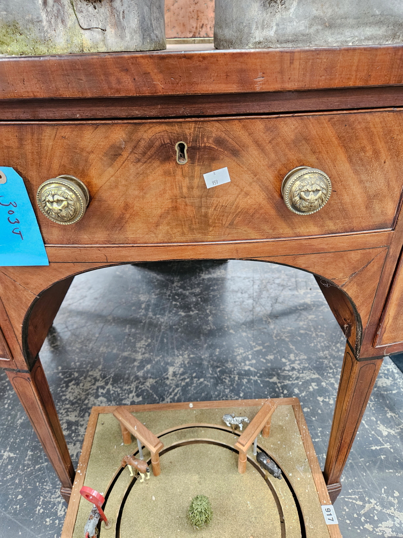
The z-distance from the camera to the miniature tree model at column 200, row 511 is 67.7 centimetres.
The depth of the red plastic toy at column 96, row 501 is 64.2 centimetres.
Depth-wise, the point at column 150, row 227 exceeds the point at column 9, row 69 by 8.8 centimetres.
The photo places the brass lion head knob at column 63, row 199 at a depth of 46.1 centimetres.
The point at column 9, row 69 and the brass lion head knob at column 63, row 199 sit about 12.6 centimetres from each other.
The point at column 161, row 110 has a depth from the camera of 45.2 centimetres.
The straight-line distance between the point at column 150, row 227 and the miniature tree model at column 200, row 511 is 43.9 centimetres.
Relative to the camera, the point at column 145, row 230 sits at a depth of 51.3 centimetres.
